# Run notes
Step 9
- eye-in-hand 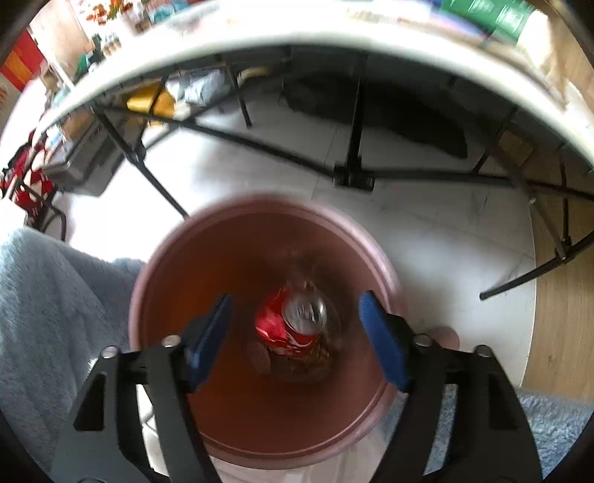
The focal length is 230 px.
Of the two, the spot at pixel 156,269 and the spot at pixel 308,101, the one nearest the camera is the spot at pixel 156,269.
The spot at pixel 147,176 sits 38.7 cm from the camera.
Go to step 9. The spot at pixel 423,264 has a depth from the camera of 50.0 cm.
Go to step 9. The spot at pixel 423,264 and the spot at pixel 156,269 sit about 54.4 cm from each other.
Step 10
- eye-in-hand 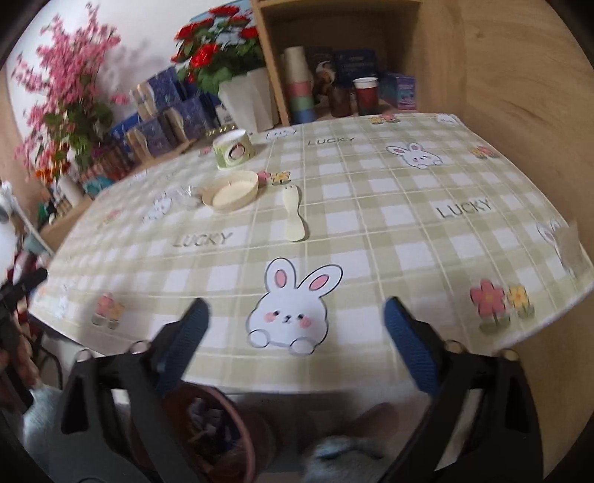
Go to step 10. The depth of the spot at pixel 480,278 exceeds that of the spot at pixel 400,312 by 7.1 cm.
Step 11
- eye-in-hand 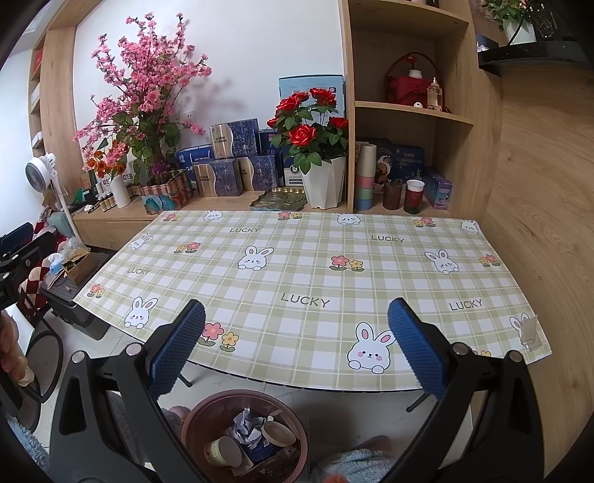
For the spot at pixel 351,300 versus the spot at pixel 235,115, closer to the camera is the spot at pixel 351,300.
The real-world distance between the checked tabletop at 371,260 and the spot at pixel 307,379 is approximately 32.0 cm.
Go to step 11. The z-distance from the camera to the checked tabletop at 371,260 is 52.1 cm.
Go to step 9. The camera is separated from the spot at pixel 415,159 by 61.6 cm.
